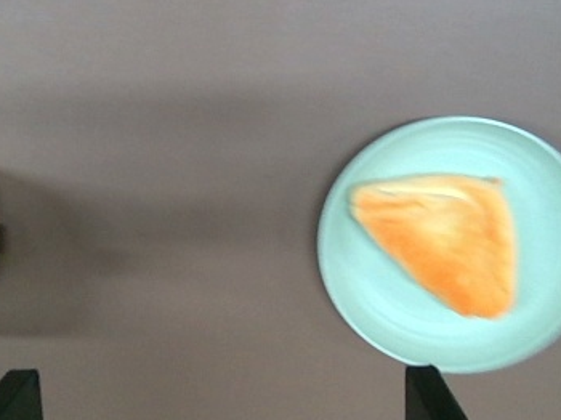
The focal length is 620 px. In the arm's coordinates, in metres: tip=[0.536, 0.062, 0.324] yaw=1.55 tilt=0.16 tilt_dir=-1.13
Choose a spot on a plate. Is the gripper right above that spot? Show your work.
Plate: at (380, 302)
Spot straight below the gripper: (319, 135)
Error right in the image ≈ 0.048 m
Error up in the image ≈ -0.131 m
Image right, in the arm's axes = (cos(yaw), sin(yaw)) = (cos(1.55), sin(1.55)) = (0.021, 1.000)
Image up, in the arm's axes = (-sin(yaw), cos(yaw)) = (-1.000, 0.021)
Move = error right · image right + error up · image up = 0.048 · (0.021, 1.000) + (-0.131) · (-1.000, 0.021) = (0.132, 0.045) m
Goal = tip + move = (0.536, 0.062) + (0.132, 0.045) = (0.668, 0.107) m
Length of the move = √(0.132² + 0.045²) = 0.139 m
Lined up (within 0.02 m)? 0.139 ≥ 0.02, so no
